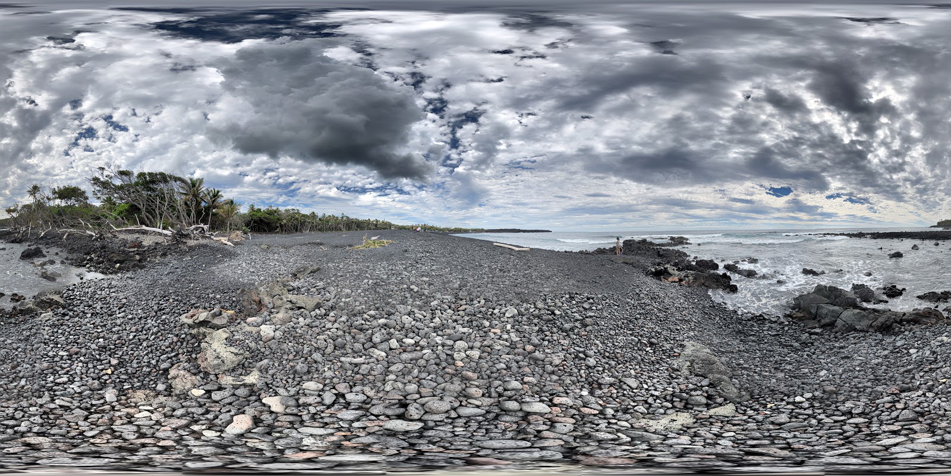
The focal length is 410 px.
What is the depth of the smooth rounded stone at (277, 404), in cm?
411.3
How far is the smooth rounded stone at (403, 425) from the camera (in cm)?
364.8
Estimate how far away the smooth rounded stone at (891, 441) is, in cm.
298.8
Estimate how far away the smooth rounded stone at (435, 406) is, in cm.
406.2
